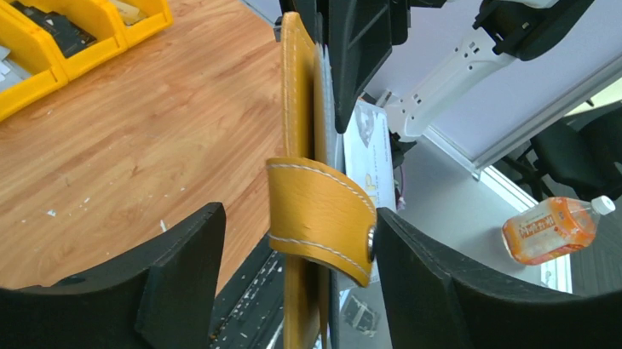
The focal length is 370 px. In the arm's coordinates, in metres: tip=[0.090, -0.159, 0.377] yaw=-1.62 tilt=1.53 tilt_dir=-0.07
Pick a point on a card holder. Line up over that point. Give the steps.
Card holder: pixel (315, 220)
Going straight down, the gripper lands at: (294, 200)
Gap right in the picture ≈ -0.006 m (measured in the arm's xy plane; from this camera angle, the point appears right of the landing spot)
Gap up in the picture ≈ -0.025 m
Picture right, in the arm's axes = (cos(yaw), sin(yaw)) = (cos(-1.62), sin(-1.62)) = (-0.049, -0.999)
Picture up, in the arm's axes = (-sin(yaw), cos(yaw)) = (0.999, -0.049)
Move = gap right × picture right + gap up × picture up = -0.006 × (-0.049, -0.999) + (-0.025) × (0.999, -0.049) = (-0.025, 0.007) m
Goal = tip + move = (0.090, -0.159) + (-0.025, 0.007) = (0.065, -0.152) m
Distance to move = √((-0.025)² + 0.007²) = 0.026 m
Lined up to begin with (within 0.02 m)? 0.026 ≥ 0.02, so no
